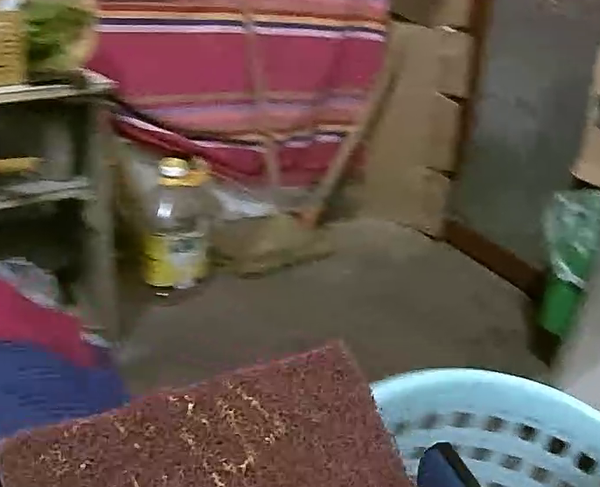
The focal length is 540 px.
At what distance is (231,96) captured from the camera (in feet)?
4.70

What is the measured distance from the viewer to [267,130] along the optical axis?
1510mm

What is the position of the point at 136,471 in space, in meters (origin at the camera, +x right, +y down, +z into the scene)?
(-0.030, 0.042, 0.091)

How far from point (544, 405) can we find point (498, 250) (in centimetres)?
143.5

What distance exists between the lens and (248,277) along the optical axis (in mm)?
1411

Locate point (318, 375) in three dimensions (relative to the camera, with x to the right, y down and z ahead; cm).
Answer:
(0.4, 2.8, 11.2)

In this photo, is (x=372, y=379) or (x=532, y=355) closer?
(x=372, y=379)

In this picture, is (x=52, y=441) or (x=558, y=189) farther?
(x=558, y=189)

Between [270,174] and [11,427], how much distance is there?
1342mm

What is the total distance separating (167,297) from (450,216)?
997 millimetres

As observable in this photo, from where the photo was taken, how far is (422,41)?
167.9cm

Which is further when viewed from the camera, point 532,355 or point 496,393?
point 532,355

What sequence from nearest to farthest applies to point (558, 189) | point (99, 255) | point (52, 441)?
1. point (52, 441)
2. point (99, 255)
3. point (558, 189)

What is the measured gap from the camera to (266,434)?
10.2cm

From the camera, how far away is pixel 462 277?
5.287ft

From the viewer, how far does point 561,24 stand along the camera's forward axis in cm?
131.9

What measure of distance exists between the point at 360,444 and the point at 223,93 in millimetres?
1407

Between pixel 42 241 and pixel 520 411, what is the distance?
1.08m

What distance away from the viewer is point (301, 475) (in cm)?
9.8

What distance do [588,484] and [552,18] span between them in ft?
4.69

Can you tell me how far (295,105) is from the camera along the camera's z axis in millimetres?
1562

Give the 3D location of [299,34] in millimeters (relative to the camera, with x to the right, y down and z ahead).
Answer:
(14, -604, 1485)

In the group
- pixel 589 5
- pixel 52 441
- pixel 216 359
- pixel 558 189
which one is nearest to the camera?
pixel 52 441
